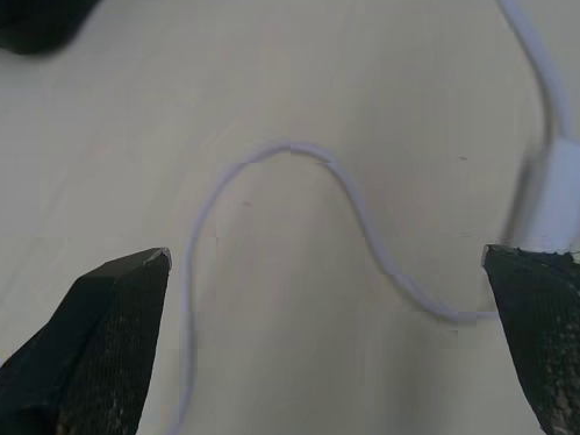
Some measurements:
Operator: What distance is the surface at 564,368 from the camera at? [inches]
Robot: 2.9 inches.
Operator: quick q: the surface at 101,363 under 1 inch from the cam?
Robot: No
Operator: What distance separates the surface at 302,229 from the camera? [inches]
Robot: 7.9 inches.
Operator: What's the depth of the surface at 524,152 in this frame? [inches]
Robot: Its depth is about 7.9 inches.
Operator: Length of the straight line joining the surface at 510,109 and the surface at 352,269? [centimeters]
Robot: It comes to 10.5 centimeters.
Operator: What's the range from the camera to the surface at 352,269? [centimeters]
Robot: Maybe 19.0 centimeters.
